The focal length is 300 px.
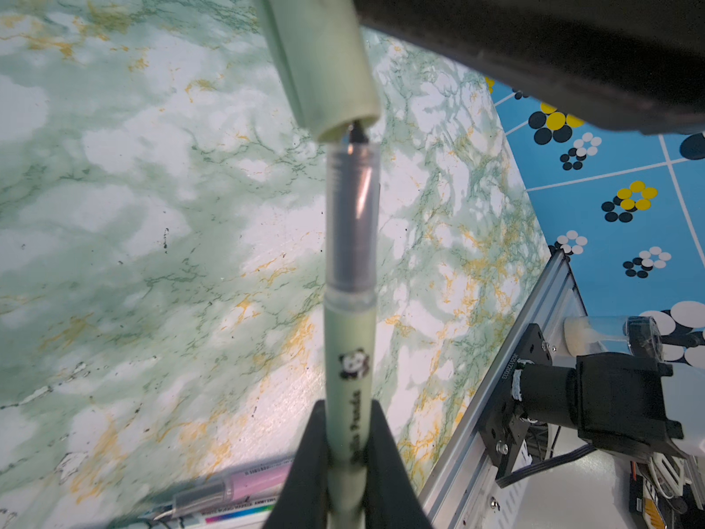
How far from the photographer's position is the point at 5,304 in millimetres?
137

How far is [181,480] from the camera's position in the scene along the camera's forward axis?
17.1 centimetres

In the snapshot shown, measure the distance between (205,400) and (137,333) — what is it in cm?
5.5

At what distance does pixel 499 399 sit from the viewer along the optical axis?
36.4cm

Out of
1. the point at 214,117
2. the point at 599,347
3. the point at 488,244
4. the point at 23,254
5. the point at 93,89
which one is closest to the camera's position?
the point at 23,254

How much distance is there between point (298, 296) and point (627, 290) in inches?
24.72

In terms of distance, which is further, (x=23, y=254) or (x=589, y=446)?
(x=589, y=446)

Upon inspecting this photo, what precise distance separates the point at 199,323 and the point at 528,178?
0.615 meters

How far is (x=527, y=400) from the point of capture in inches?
14.61

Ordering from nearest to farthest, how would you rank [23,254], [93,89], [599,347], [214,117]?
1. [23,254]
2. [93,89]
3. [214,117]
4. [599,347]

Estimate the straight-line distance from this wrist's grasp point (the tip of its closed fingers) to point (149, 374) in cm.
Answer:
13.2

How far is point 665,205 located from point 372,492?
0.646m

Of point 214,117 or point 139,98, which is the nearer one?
point 139,98

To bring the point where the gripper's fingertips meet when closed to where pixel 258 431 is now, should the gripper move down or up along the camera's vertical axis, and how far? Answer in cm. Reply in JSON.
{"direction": "down", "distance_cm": 5.7}

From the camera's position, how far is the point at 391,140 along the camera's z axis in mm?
322

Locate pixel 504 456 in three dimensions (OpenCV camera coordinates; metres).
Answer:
(0.168, 0.197, 0.346)

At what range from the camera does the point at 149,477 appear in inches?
6.41

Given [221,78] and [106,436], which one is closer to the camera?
[106,436]

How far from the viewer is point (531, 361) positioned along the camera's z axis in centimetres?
40.4

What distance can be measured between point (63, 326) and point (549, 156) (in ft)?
2.205

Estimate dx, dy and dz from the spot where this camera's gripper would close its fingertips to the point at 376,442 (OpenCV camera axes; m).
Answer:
(0.009, -0.004, -0.021)

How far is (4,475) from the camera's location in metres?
0.133

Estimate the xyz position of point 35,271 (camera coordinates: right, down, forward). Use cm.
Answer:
(-15.7, 0.3, 14.3)

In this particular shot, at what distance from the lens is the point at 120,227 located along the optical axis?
16.6 cm

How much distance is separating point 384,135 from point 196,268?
0.230 metres

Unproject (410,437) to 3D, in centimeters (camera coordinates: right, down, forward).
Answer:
(5.3, 14.6, 28.2)

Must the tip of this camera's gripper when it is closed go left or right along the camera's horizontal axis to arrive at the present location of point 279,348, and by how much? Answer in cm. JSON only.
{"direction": "left", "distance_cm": 4.9}
